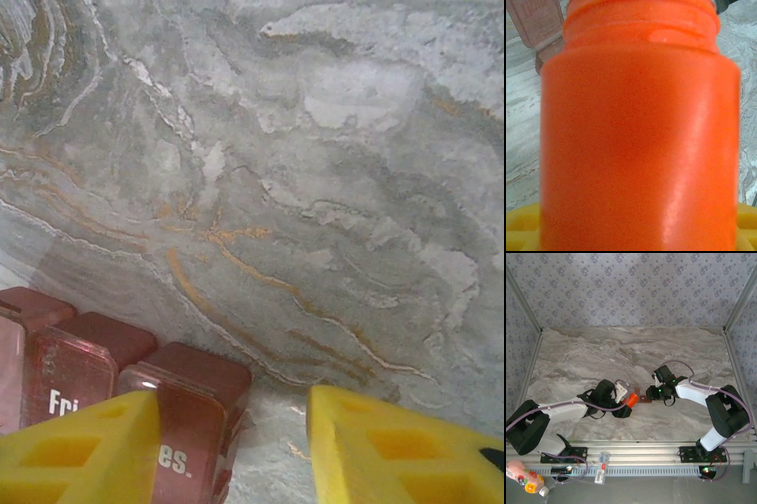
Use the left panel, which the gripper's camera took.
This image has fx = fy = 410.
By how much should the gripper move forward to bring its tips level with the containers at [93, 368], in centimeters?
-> 1.0 centimeters
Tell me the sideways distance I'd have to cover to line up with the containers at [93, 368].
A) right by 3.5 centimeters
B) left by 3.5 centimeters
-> B)
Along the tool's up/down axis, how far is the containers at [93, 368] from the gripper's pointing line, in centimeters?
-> Up by 0.3 centimeters
